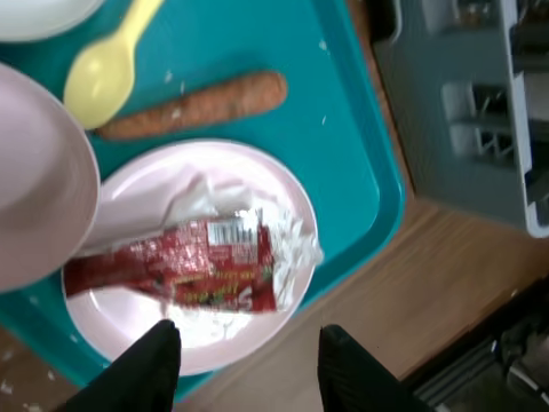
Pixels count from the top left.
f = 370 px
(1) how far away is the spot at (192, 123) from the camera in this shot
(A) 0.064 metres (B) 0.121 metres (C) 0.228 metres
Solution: C
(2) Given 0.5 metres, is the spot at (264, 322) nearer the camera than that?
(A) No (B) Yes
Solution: B
